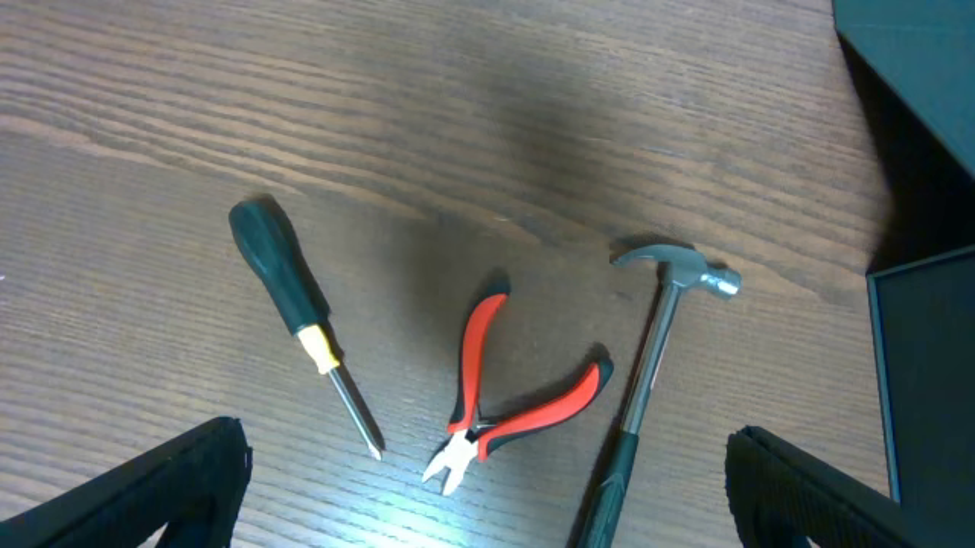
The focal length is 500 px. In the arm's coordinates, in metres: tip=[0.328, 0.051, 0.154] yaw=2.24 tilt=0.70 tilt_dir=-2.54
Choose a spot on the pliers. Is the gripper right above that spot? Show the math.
Pliers: pixel (476, 440)
Spot straight below the gripper: (471, 416)
Gap right in the image ≈ 0.003 m
Gap up in the image ≈ -0.011 m
Image right, in the arm's axes = (cos(yaw), sin(yaw)) = (cos(2.24), sin(2.24)) = (-0.620, 0.784)
Image up, in the arm's axes = (-sin(yaw), cos(yaw)) = (-0.784, -0.620)
Move = gap right × image right + gap up × image up = 0.003 × (-0.620, 0.784) + (-0.011) × (-0.784, -0.620) = (0.007, 0.009) m
Target = tip + move = (0.328, 0.051) + (0.007, 0.009) = (0.335, 0.060) m
Distance to move = √(0.007² + 0.009²) = 0.011 m
Lined up (within 0.02 m)? 0.011 < 0.02, so yes
